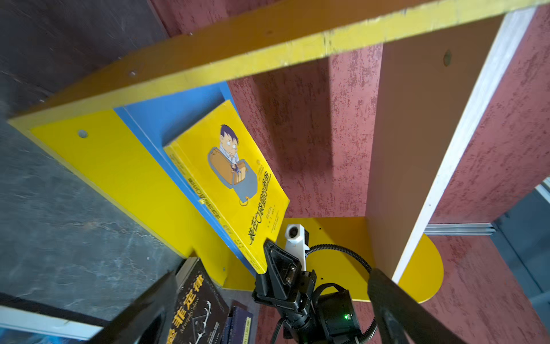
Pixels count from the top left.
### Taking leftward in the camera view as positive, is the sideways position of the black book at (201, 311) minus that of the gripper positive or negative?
Positive

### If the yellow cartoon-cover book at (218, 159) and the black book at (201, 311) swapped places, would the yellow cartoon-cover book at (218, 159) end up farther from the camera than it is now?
Yes

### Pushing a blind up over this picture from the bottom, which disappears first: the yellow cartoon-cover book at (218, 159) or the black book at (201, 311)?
The black book

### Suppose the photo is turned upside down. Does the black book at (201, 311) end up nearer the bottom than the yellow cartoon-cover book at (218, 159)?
No

